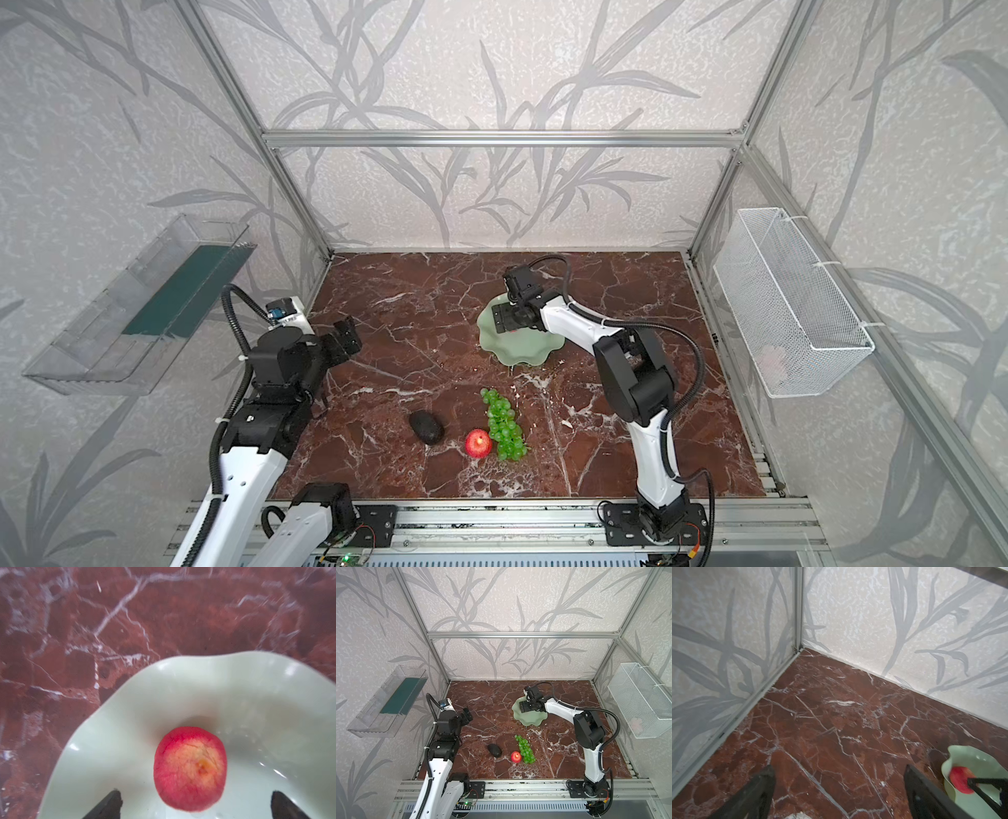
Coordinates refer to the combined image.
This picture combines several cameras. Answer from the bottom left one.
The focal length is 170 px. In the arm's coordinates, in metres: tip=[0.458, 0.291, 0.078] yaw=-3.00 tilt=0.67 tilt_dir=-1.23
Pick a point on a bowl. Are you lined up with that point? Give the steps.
Bowl: at (298, 719)
Where the gripper would land, going straight down: (194, 792)
Offset right in the picture ≈ 0.067 m
Offset up in the picture ≈ 0.041 m
Picture right, in the arm's axes = (cos(yaw), sin(yaw)) = (cos(-3.00), sin(-3.00)) = (-0.990, -0.141)
Picture up, in the arm's axes = (-sin(yaw), cos(yaw)) = (0.141, -0.990)
Move = offset right × picture right + offset up × picture up = 0.067 × (-0.990, -0.141) + 0.041 × (0.141, -0.990) = (-0.061, -0.050) m
Goal = tip + move = (0.458, 0.291) + (-0.061, -0.050) = (0.397, 0.241) m
Length of the move = √((-0.061)² + (-0.050)²) = 0.079 m
Lined up (within 0.02 m)? 0.079 ≥ 0.02, so no
